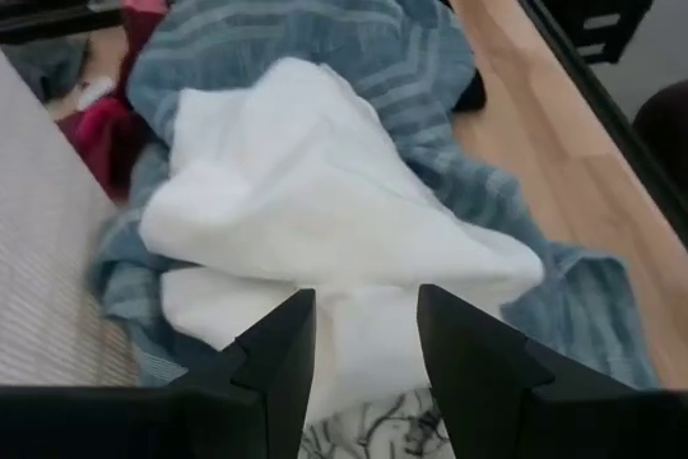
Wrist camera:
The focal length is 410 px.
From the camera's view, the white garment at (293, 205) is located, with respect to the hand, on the left.
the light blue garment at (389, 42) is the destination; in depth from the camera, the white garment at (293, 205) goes farther
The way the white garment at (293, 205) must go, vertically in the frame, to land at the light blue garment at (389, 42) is up.
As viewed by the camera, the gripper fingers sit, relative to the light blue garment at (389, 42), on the left.
